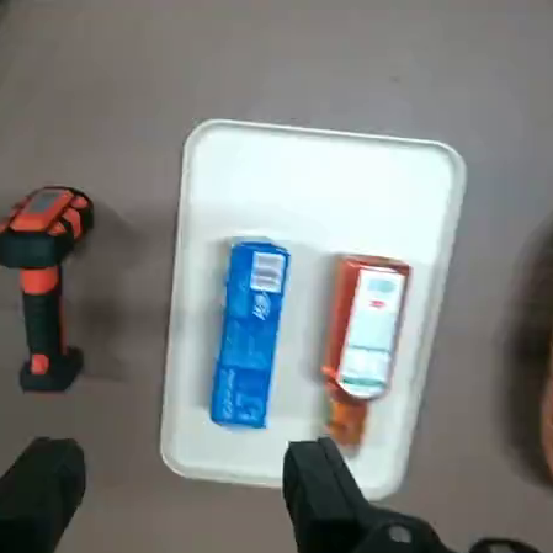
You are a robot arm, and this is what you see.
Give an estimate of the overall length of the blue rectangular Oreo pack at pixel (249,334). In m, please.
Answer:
It's 0.178 m long.
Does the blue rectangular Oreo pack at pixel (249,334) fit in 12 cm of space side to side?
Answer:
Yep
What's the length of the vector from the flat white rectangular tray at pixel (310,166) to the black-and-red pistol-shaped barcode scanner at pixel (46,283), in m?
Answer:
0.269 m
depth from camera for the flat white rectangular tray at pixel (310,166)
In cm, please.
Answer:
It's 45.7 cm away.
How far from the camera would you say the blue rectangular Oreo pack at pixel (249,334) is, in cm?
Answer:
44.0 cm from the camera.
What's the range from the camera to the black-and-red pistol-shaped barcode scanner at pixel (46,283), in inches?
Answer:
16.6 in from the camera.
